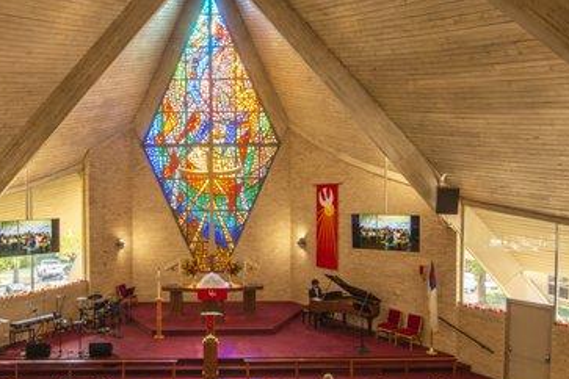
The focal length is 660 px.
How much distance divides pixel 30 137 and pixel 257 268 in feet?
26.9

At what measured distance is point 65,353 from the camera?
1411 cm

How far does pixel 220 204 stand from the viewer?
1845 cm

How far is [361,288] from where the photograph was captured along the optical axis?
16797 millimetres

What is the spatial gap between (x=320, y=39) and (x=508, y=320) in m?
6.70

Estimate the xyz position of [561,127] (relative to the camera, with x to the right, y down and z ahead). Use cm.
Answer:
(384, -85, 963)

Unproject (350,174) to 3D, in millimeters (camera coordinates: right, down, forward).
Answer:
(1664, -375, 17145)

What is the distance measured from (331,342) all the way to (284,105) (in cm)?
654

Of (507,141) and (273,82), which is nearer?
(507,141)

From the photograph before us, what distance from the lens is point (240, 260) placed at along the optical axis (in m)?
18.5

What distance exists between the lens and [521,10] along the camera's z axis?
754 centimetres

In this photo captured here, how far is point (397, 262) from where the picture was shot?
16.0 metres

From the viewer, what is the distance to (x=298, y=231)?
18618 mm

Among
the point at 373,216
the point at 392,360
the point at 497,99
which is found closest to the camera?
the point at 497,99

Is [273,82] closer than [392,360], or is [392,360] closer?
[392,360]

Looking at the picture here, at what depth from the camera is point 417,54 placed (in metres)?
10.4

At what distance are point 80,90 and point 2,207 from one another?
4805mm

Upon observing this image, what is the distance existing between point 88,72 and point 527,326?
976 cm

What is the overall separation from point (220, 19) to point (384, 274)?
7800mm

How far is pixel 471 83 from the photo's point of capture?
32.8 feet

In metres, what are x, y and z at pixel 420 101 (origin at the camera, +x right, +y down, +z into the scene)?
(2.28, -1.49, 11.47)

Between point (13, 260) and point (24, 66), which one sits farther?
point (13, 260)

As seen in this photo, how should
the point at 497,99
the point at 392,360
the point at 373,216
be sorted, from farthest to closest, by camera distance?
the point at 373,216, the point at 392,360, the point at 497,99
